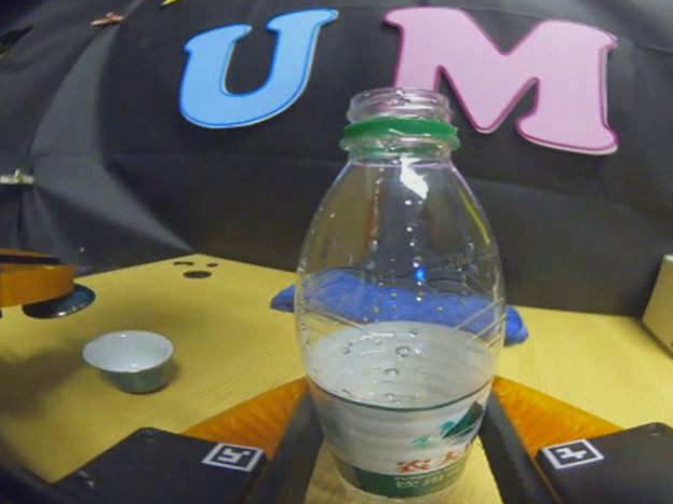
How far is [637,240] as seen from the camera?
16.85 inches

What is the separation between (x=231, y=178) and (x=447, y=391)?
0.644 meters

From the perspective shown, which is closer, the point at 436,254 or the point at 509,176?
the point at 436,254

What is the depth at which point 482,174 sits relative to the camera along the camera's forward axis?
50.4 cm

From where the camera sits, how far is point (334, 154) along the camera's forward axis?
22.59 inches

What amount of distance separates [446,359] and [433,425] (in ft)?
0.089

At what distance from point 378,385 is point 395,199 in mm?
61

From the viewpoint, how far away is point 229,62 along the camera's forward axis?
58.0cm

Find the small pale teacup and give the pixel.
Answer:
[129, 359]

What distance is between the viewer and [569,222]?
0.471 meters

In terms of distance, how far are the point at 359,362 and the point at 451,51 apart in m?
0.574

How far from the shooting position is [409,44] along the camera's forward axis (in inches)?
18.75

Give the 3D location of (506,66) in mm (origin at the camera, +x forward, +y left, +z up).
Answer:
(432, -257, 346)

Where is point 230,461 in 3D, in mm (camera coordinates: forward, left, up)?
(77, 33, -65)

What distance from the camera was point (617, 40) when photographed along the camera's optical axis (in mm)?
336

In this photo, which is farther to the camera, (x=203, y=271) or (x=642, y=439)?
(x=203, y=271)

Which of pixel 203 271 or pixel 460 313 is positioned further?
pixel 203 271

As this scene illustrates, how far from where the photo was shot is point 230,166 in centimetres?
64.3
